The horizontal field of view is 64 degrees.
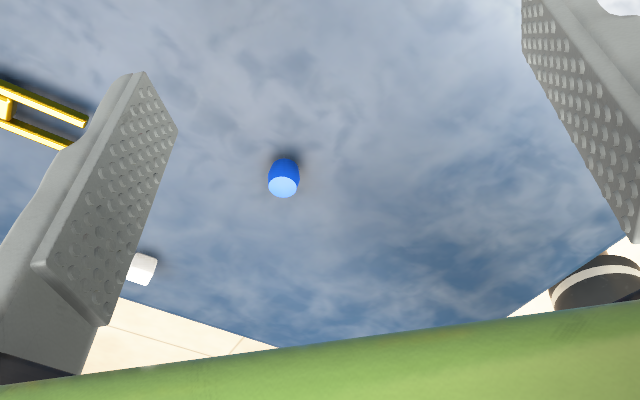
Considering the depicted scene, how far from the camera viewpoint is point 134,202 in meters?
0.126

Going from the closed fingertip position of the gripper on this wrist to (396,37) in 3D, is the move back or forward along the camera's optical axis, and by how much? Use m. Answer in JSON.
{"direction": "forward", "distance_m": 0.161}

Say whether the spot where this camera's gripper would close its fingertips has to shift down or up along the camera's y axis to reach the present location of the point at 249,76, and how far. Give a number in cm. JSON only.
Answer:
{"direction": "up", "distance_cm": 4.0}

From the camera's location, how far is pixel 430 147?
0.357 m

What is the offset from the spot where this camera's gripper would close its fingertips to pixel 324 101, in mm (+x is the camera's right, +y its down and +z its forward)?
(0, -26, 194)

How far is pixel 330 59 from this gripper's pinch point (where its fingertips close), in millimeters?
179

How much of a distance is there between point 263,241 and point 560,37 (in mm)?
348

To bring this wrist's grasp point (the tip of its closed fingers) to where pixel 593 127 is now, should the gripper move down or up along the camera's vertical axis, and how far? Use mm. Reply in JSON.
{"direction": "down", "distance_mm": 25}

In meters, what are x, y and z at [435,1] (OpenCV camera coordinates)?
(0.065, -0.112, 0.287)

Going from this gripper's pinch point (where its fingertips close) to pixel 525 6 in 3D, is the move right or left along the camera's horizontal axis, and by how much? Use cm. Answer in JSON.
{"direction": "right", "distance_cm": 4.8}

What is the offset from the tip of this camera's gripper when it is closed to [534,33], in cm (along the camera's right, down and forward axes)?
(4.9, -0.1, -1.9)

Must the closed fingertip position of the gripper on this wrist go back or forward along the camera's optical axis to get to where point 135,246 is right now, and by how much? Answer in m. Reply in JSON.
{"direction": "back", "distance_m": 0.018}

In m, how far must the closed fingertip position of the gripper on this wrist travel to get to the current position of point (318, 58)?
0.179

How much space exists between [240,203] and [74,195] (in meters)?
0.295

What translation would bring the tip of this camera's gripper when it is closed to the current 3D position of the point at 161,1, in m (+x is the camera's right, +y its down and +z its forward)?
(-0.094, -0.075, 0.151)

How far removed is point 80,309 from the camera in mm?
103

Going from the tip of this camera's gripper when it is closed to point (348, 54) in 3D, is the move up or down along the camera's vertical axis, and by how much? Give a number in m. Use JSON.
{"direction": "up", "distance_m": 0.050}

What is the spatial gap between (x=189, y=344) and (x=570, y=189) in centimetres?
206.4

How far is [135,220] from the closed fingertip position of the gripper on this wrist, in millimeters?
67

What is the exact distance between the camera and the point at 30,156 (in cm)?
37.6
